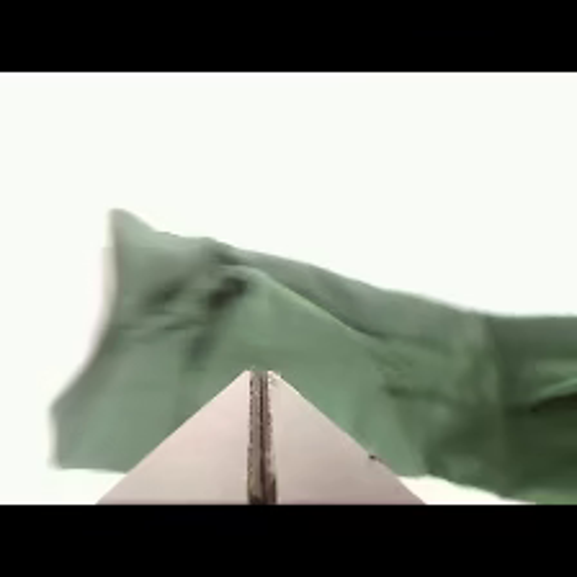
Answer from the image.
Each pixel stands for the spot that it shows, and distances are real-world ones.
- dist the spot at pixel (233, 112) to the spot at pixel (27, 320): 197 millimetres
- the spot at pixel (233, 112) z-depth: 432 millimetres
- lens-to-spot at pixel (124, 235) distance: 401 millimetres
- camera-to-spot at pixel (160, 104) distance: 402 millimetres
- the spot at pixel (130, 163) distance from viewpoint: 399 millimetres
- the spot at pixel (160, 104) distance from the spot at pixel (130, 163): 44 millimetres
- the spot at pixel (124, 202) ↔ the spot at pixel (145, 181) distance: 20 millimetres
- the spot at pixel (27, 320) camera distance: 381 millimetres
